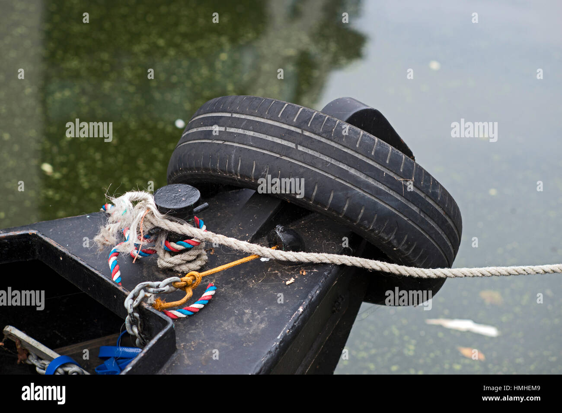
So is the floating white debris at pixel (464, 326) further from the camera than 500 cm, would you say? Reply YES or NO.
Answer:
NO
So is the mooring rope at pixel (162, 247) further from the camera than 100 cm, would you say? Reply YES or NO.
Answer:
YES
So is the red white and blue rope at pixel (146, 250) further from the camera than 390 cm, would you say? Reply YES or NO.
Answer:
NO
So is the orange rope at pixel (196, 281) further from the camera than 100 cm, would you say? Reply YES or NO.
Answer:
YES
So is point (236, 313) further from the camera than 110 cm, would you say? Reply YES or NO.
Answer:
YES
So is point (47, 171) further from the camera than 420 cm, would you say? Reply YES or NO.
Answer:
NO
